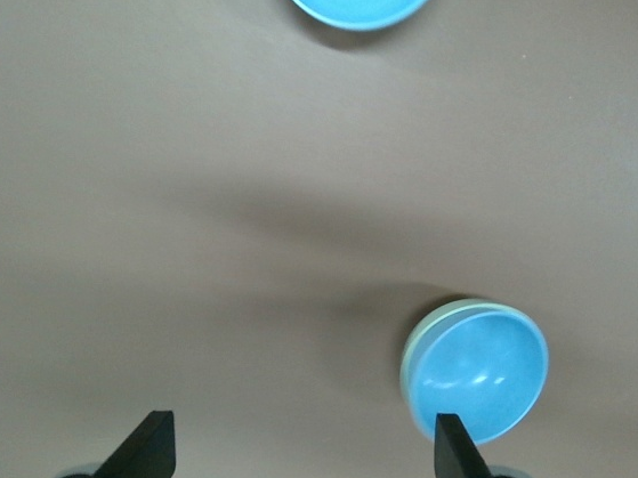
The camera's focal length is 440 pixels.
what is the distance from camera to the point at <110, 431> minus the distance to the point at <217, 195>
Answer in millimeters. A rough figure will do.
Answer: 64 mm
